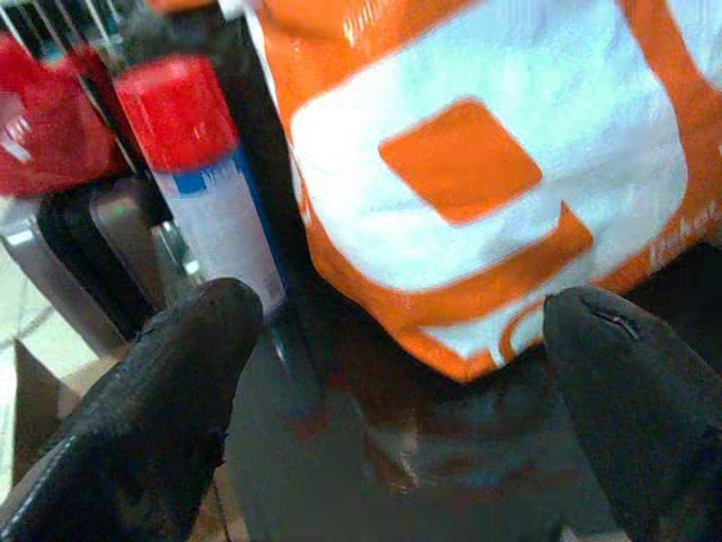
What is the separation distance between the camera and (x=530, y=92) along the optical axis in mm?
177

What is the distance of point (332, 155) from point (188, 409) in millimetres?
158

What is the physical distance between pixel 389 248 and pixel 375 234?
11 millimetres

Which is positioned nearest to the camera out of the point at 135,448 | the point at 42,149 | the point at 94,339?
the point at 135,448

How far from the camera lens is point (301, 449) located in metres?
0.26

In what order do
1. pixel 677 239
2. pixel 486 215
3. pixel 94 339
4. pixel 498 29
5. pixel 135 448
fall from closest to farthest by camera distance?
pixel 135 448 → pixel 498 29 → pixel 486 215 → pixel 677 239 → pixel 94 339

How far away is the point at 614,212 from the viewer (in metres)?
0.22

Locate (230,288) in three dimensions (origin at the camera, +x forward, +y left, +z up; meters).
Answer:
(0.091, 0.027, -0.003)

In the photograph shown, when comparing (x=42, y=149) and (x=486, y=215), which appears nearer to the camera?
(x=486, y=215)

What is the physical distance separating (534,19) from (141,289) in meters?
0.81

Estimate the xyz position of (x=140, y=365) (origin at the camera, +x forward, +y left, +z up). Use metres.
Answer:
(0.066, 0.032, -0.013)

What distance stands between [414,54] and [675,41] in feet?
0.38

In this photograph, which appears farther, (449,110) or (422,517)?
(422,517)

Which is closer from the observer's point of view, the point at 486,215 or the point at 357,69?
the point at 357,69

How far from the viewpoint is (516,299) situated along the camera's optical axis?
0.825 feet

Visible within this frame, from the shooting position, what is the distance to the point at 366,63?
177 millimetres

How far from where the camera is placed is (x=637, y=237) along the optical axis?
24.4 cm

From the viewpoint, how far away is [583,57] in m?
0.18

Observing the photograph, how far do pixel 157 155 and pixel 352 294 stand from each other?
141 millimetres

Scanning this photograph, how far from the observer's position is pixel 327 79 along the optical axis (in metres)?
0.19

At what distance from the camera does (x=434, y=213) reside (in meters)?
0.21

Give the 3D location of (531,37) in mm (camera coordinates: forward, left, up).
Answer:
(168, -62, 87)

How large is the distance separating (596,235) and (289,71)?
17.0 cm
